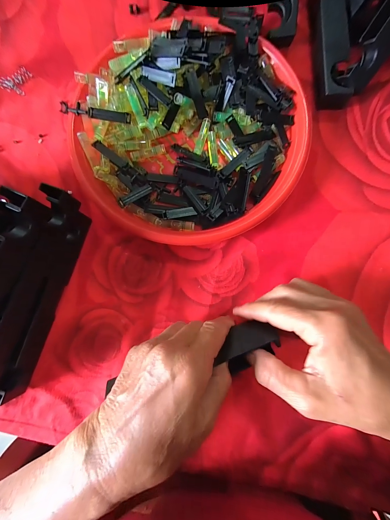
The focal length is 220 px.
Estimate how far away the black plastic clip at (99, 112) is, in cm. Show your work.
Edge pixels: (60, 105), (131, 119)
Real span ≈ 7.8 cm
Span in pixels = √((131 - 60)² + (119 - 105)²) = 72 px
Distance from the camera = focal length · real span / span in pixels = 220 · 7.8 / 72 = 23.8 cm
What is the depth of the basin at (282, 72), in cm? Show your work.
Edge pixels: (68, 131), (312, 131)
Real span ≈ 26.2 cm
Span in pixels = 312 - 68 = 244 px
Distance from the camera = focal length · real span / span in pixels = 220 · 26.2 / 244 = 23.6 cm
